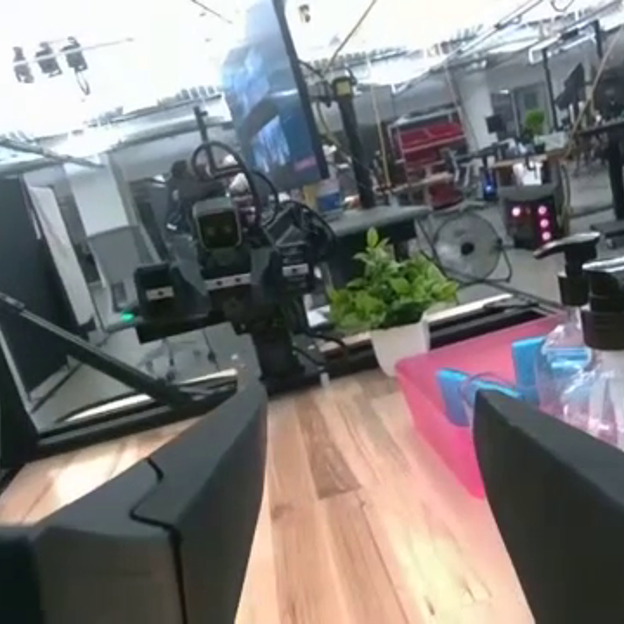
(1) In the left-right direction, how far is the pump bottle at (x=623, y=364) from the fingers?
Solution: 15.5 cm right
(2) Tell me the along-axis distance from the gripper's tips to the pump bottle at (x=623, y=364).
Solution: 18.0 cm
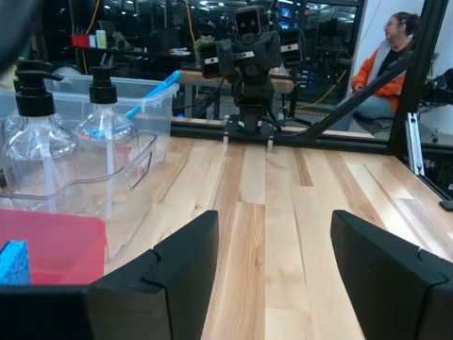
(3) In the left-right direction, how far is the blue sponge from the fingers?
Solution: 18.4 cm left
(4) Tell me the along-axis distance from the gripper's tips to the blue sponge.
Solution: 8.2 cm
